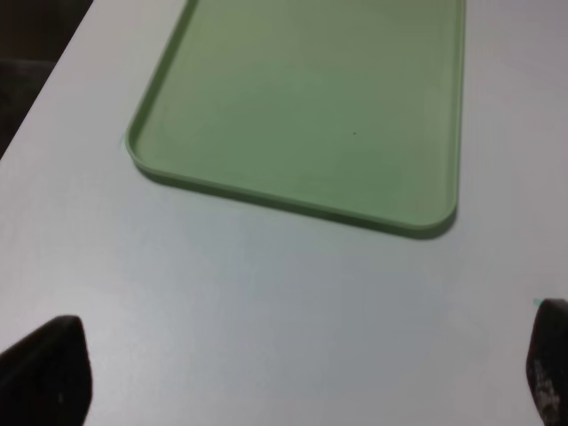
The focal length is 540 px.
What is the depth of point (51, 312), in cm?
35.7
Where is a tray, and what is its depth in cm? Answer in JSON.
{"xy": [293, 202], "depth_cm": 40.3}
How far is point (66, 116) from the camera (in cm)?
44.1
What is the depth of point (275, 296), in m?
0.370
